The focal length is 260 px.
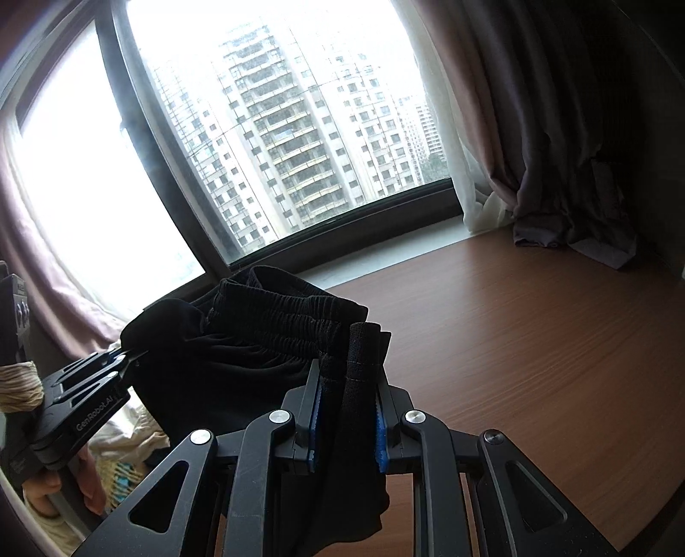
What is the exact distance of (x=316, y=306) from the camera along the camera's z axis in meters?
0.123

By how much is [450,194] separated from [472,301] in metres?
0.326

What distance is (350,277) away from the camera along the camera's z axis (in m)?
0.574

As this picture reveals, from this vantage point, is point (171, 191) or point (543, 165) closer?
point (543, 165)

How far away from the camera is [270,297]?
138 millimetres

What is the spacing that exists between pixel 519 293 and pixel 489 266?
91 millimetres

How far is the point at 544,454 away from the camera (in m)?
0.175

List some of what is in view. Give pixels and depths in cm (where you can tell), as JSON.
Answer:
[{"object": "wooden table", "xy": [535, 343], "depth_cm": 27.9}, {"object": "darker drape", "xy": [557, 129]}]

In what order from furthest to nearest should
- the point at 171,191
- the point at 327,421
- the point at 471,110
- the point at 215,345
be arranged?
1. the point at 171,191
2. the point at 471,110
3. the point at 215,345
4. the point at 327,421

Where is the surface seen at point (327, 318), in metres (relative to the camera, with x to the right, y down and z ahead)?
(-0.010, 0.012, 0.119)

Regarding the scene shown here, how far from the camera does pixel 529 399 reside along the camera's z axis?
230mm

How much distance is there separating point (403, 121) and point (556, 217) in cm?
39.4

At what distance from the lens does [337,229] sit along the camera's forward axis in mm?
621

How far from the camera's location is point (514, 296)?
1.162 feet

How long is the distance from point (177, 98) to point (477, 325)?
0.781 meters

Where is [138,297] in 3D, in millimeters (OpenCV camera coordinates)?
(-745, 14, 718)

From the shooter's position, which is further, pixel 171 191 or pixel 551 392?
pixel 171 191

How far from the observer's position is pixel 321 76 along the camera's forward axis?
1.430ft
